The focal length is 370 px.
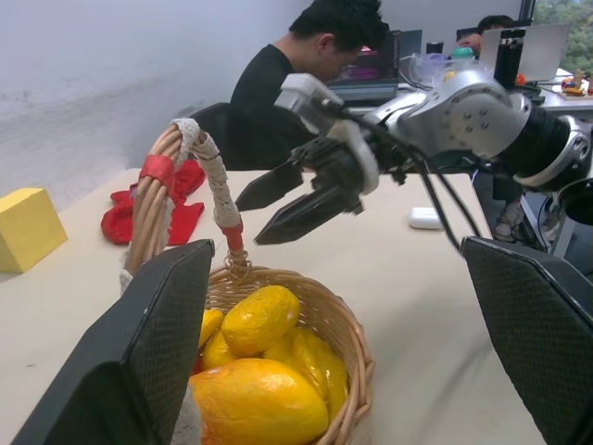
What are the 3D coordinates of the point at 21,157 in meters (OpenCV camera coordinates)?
(-0.525, -0.131, 0.701)

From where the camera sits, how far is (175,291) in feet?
0.24

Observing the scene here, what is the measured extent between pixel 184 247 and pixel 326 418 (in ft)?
0.66

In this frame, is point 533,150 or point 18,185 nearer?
point 533,150

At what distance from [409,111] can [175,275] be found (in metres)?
0.28

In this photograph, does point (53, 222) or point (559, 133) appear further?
point (53, 222)

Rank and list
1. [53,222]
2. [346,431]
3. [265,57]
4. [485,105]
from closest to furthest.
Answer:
[346,431]
[485,105]
[53,222]
[265,57]

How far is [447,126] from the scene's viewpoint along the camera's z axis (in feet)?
0.98

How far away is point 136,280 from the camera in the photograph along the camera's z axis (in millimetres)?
72

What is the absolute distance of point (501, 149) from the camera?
12.09 inches

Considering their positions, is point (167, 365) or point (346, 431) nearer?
point (167, 365)

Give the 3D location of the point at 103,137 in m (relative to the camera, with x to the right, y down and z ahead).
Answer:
(-0.450, -0.206, 0.860)

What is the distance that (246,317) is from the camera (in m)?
0.30

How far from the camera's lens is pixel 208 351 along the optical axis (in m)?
0.33

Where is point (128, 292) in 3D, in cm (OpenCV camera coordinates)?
(-3.1, 1.3, 6.9)

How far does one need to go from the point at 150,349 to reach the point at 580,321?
0.242 ft

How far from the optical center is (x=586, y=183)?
0.30 metres

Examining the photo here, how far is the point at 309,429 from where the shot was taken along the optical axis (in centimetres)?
23.3

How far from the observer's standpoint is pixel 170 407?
0.07 meters

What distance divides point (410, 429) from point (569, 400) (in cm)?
28.4

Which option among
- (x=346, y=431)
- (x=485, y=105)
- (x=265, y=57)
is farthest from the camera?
(x=265, y=57)

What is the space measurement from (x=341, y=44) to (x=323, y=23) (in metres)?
0.07

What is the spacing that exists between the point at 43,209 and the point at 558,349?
726 mm
